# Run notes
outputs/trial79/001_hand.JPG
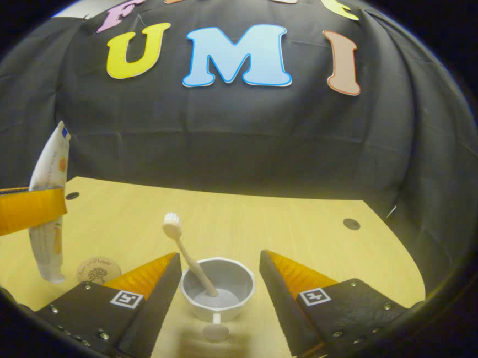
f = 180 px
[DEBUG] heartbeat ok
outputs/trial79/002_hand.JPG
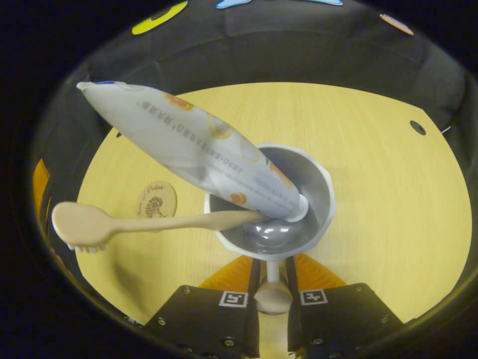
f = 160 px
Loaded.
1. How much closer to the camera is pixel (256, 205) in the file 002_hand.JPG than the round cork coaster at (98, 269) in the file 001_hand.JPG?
11.6 cm
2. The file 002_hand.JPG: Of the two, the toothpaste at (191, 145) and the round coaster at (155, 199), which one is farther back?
the round coaster
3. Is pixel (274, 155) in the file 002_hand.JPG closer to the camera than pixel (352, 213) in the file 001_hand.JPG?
yes
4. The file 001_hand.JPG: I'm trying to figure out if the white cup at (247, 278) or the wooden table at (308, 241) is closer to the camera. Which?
the white cup
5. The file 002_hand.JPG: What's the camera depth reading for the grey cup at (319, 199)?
10.2 cm
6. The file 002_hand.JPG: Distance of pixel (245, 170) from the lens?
8.0 cm
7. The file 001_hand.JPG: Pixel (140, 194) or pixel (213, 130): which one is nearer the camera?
pixel (140, 194)
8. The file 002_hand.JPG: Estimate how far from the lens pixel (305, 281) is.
7.4 cm
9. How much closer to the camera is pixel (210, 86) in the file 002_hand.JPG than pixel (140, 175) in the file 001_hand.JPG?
17.5 cm
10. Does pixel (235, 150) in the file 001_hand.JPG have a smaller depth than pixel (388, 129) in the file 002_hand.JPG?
no
